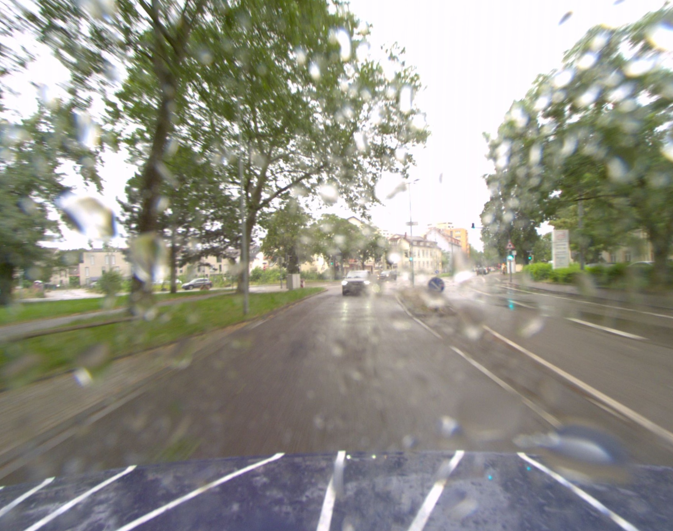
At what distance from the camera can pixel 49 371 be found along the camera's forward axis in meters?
5.69

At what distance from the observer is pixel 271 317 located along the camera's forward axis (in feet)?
41.5

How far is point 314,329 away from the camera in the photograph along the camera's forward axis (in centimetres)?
1005

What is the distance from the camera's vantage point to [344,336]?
356 inches

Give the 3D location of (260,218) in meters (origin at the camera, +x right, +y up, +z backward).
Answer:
(-5.48, 3.35, -25.49)

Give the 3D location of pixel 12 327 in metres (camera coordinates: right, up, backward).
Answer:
(-10.42, -2.00, -11.41)

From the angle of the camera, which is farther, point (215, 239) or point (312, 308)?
point (215, 239)

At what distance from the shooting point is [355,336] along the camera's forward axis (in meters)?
8.81

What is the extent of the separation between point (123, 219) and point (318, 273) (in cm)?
5494

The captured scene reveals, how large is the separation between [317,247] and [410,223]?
109 ft

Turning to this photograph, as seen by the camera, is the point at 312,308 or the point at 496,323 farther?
the point at 312,308

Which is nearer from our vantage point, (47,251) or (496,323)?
(496,323)

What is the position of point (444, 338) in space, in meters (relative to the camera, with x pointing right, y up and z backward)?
(2.66, -1.81, -8.52)

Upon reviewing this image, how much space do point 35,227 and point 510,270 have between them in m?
63.9

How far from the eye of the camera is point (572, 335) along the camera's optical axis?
858cm

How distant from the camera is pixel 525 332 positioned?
914cm

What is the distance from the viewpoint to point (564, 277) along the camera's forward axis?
975 inches

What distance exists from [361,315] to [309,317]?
1977 mm

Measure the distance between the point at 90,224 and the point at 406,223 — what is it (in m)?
29.5

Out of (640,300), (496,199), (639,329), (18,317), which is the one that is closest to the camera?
(639,329)

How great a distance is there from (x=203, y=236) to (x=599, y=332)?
24254 millimetres

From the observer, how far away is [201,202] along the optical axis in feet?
84.0

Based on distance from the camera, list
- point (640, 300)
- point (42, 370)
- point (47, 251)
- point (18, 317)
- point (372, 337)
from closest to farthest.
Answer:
1. point (42, 370)
2. point (372, 337)
3. point (18, 317)
4. point (640, 300)
5. point (47, 251)
